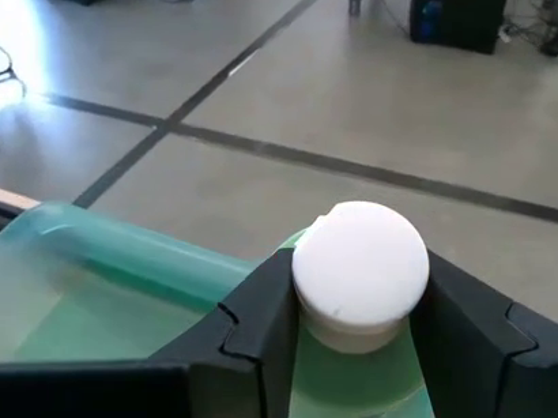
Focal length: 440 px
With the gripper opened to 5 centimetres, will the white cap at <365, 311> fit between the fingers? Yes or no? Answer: yes
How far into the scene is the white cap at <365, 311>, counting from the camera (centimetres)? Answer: 8.1 centimetres
